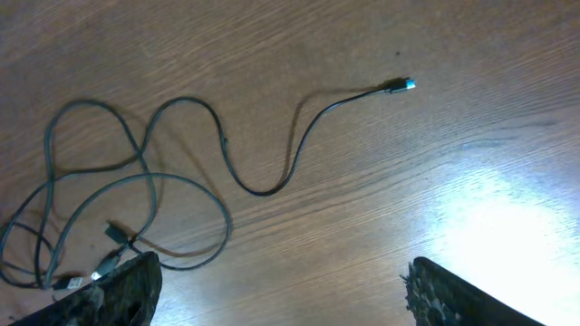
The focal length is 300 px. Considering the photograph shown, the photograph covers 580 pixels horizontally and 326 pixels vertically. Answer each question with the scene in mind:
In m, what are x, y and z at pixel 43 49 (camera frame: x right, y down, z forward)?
(-0.247, -0.114, 0.294)

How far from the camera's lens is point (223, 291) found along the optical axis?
34.3 cm

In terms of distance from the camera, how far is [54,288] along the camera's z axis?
0.350 metres

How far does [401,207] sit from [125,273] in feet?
0.925

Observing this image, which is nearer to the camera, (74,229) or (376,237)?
(376,237)

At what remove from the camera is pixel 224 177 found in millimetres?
311

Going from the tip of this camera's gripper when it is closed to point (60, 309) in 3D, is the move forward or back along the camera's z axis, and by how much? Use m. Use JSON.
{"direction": "back", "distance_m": 0.037}

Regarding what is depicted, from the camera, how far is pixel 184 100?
0.971ft

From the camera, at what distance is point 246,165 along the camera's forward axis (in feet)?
1.008

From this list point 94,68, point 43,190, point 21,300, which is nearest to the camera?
point 94,68

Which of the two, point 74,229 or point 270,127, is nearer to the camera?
point 270,127

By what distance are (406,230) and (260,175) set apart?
16.5 cm

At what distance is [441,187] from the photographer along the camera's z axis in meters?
0.299

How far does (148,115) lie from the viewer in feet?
0.992

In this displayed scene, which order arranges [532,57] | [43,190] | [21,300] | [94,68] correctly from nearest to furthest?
[532,57]
[94,68]
[43,190]
[21,300]

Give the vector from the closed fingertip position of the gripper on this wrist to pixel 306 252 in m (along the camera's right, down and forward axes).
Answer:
(0.022, 0.064, 0.230)

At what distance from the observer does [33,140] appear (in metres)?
0.317

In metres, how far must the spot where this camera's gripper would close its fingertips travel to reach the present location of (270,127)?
0.215

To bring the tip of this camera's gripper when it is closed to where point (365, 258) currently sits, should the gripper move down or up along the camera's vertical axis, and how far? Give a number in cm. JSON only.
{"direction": "down", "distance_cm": 7.1}

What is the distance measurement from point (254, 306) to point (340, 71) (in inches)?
11.00

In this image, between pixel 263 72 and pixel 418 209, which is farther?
pixel 418 209

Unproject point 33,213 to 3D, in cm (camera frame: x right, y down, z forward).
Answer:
(-29.3, 5.9, 33.6)

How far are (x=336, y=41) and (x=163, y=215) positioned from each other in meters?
0.258

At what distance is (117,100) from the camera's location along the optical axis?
0.301 meters

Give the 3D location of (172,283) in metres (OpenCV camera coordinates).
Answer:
(-0.135, 0.143, 0.345)

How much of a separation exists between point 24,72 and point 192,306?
1.026 feet

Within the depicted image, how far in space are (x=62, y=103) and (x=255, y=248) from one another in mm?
255
